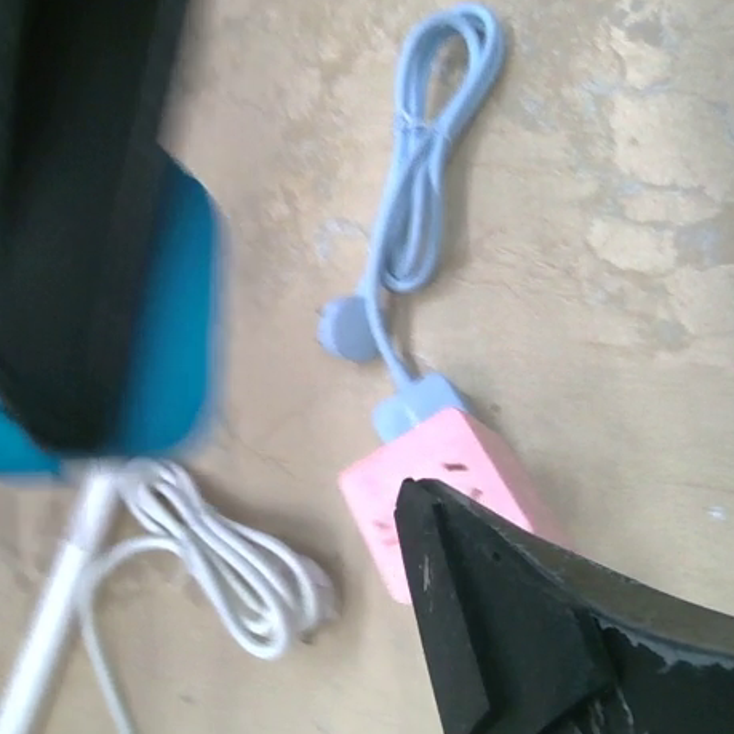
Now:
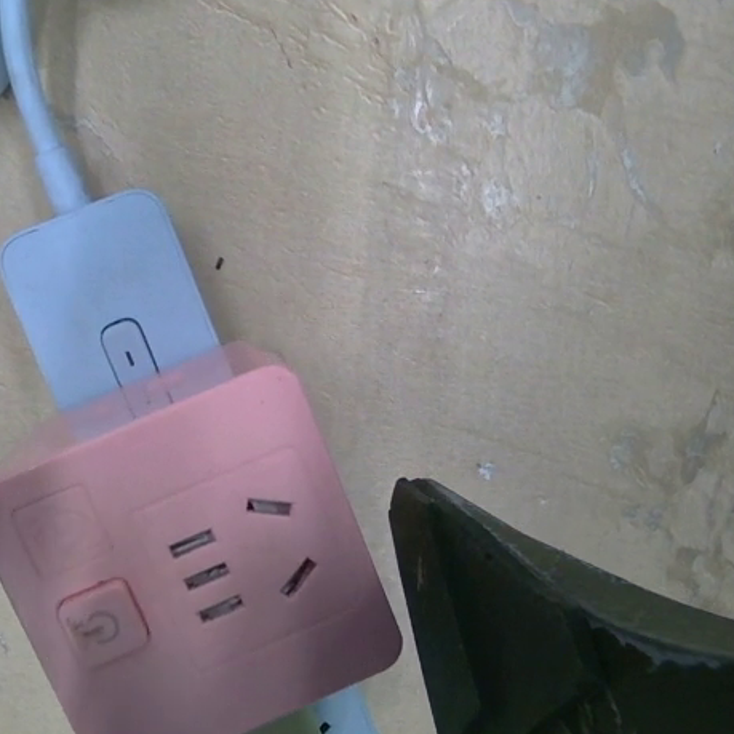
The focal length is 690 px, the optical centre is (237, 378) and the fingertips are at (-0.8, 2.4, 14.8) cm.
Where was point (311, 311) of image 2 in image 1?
[556, 423]
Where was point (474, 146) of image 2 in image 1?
[646, 307]
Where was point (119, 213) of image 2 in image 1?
[423, 385]
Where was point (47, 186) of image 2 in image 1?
[394, 382]
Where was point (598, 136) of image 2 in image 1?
out of view
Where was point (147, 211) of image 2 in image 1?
[437, 381]
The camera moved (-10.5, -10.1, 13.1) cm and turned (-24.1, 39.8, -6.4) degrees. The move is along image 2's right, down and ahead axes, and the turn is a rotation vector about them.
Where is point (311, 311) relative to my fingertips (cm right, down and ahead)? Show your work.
Same point in image 1: (556, 423)
Lens distortion: small
With the camera's turn undone = (556, 423) rotated by (24.1, -39.8, 6.4) degrees = (60, 124)
Shift in x = 60 - 311 = -251 px
Pixels from centre = 60 - 237 = -177 px
Depth = (focal length × move right - pixels from centre × move ahead) / shift = (690 × (-10.5) - (-177) × 13.1) / (-251) = (-7245 - (-2318.7)) / (-251) = -4926.3 / (-251) = 19.6 cm
Right of the camera = (x - centre x) × depth / focal length = (311 - 237) × 19.6 / 690 = 2.1 cm
Down from the camera = (y - centre y) × depth / focal length = (311 - 378) × 19.6 / 690 = -1.9 cm
Offset = (right, down, depth) - fingertips = (2.1, -1.9, 19.6) - (-0.8, 2.4, 14.8) = (2.9, -4.3, 4.8) cm
Between the fingers? no
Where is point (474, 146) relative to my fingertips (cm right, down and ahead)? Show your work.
Same point in image 1: (646, 307)
Lens distortion: small
With the camera's turn undone = (646, 307) rotated by (24.1, -39.8, 6.4) degrees = (158, 25)
Shift in x = 158 - 474 = -316 px
Pixels from centre = 158 - 237 = -79 px
Depth = (focal length × move right - pixels from centre × move ahead) / shift = (690 × (-10.5) - (-79) × 13.1) / (-316) = (-7245 - (-1034.9)) / (-316) = -6210.1 / (-316) = 19.7 cm
Right of the camera = (x - centre x) × depth / focal length = (474 - 237) × 19.7 / 690 = 6.8 cm
Down from the camera = (y - centre y) × depth / focal length = (146 - 378) × 19.7 / 690 = -6.6 cm
Offset = (right, down, depth) - fingertips = (6.8, -6.6, 19.7) - (-0.8, 2.4, 14.8) = (7.6, -9.0, 4.9) cm
Between the fingers? no
